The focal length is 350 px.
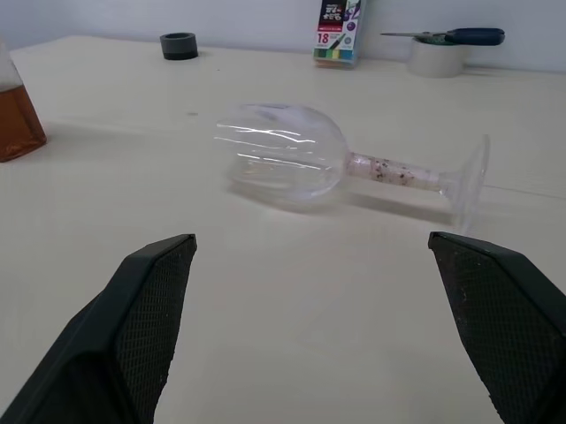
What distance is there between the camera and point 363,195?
0.25 meters

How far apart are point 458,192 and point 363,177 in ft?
0.22

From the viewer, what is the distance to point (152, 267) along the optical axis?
7.3 centimetres

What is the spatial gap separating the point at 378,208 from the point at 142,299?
20.0 cm

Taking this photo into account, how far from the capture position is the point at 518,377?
0.215 ft

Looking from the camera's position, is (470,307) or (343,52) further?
(343,52)

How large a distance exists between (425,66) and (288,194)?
40.1 centimetres

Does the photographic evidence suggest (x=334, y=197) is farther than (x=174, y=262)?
Yes

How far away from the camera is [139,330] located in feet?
0.21

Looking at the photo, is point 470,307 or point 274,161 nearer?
point 470,307

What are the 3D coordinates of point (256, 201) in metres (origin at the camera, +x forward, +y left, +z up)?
(0.255, 0.015, 0.007)

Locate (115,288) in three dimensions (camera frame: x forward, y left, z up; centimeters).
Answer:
(6.6, 3.1, -1.5)

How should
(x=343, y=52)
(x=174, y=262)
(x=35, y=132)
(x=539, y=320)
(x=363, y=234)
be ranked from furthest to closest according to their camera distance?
(x=343, y=52)
(x=35, y=132)
(x=363, y=234)
(x=174, y=262)
(x=539, y=320)

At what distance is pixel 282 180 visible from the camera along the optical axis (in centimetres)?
25.7

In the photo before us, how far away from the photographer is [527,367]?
6.4cm

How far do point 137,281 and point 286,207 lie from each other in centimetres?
18.4

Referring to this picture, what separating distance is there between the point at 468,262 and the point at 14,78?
1.271 feet

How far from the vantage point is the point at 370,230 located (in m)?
0.22

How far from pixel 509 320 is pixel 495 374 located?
1.3 centimetres

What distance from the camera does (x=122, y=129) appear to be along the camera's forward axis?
373 millimetres

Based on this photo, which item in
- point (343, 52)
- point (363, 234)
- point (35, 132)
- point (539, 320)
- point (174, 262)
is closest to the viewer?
point (539, 320)

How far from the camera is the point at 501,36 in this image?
1.620 ft

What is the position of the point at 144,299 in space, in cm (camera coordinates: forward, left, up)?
(6.6, 2.5, -1.7)
